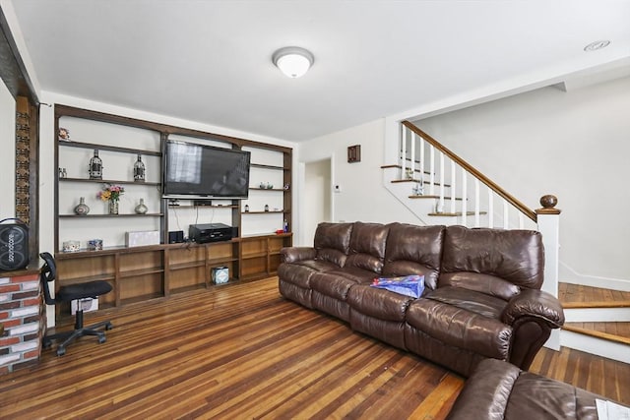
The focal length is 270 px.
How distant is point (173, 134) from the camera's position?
3791 mm

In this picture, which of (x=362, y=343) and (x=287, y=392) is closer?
(x=287, y=392)

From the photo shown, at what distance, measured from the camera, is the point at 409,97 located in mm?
3166

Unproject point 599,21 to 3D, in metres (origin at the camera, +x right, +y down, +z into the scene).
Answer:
(1.93, -1.28, 1.83)

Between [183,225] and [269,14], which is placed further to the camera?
[183,225]

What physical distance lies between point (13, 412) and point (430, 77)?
3971 millimetres

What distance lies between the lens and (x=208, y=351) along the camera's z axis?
2230mm

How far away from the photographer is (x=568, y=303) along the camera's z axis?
8.07ft

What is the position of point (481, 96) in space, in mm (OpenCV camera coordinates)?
(1797, -1219, 2902)

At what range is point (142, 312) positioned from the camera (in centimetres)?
308

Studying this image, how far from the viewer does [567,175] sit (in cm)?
329

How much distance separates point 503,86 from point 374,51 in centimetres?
154

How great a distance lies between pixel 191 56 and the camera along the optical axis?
2.23 metres

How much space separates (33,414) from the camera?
157cm

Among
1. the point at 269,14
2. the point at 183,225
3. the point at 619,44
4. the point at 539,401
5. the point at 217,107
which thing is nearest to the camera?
the point at 539,401

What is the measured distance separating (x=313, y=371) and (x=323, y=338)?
492 millimetres

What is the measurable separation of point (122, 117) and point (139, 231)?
1434 millimetres

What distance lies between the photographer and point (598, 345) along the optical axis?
2148 millimetres

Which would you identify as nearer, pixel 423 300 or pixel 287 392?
pixel 287 392

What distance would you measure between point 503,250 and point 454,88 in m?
1.77

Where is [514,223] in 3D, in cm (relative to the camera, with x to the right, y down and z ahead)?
(268, 19, 362)

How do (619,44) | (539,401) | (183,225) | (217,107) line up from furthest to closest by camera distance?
(183,225) → (217,107) → (619,44) → (539,401)

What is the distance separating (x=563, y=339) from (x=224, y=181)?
4.16 m
